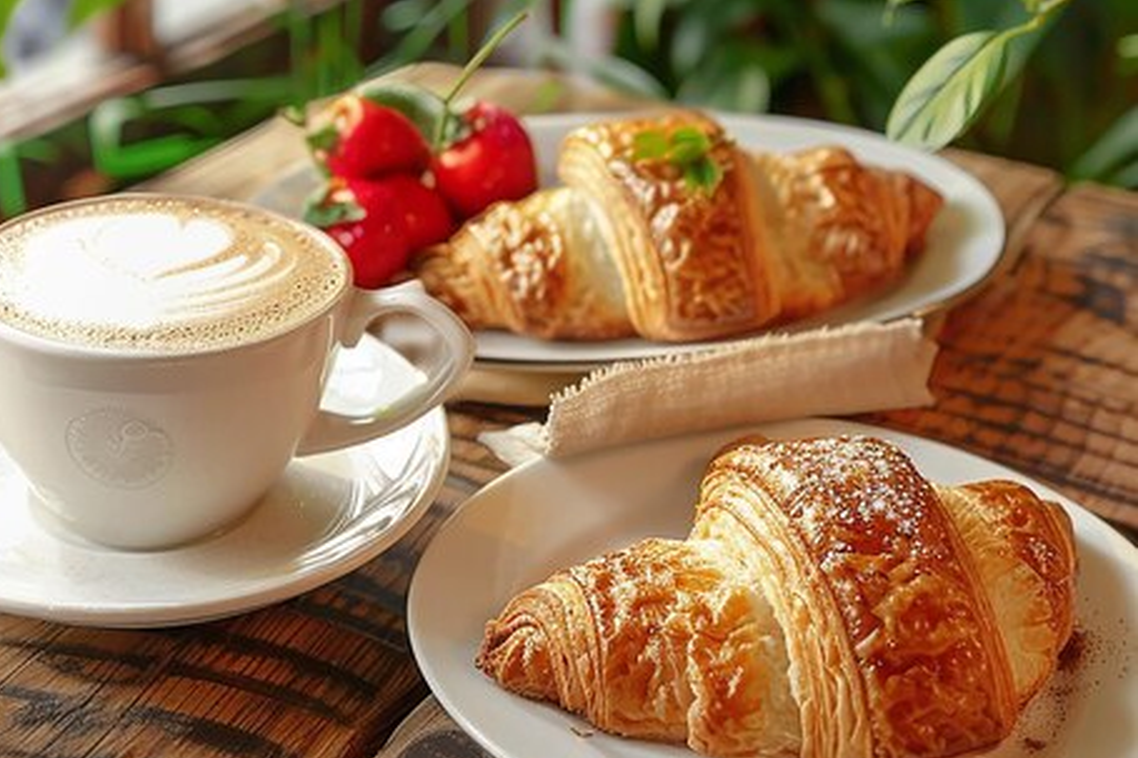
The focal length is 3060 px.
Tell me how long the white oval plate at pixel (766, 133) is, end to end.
24.8 centimetres
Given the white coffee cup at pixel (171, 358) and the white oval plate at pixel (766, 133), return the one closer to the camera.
the white coffee cup
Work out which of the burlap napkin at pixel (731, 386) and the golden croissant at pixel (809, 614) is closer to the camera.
the golden croissant
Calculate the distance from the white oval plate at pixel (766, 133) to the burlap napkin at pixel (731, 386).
24.9 centimetres
